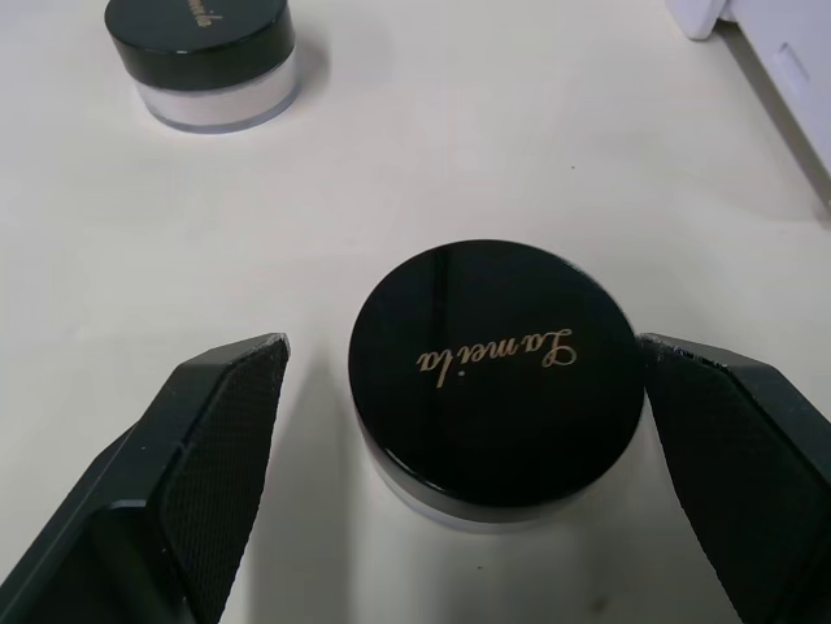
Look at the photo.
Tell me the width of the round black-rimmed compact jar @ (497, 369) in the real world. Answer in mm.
approx. 50 millimetres
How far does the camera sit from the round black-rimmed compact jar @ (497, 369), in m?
approx. 0.087 metres
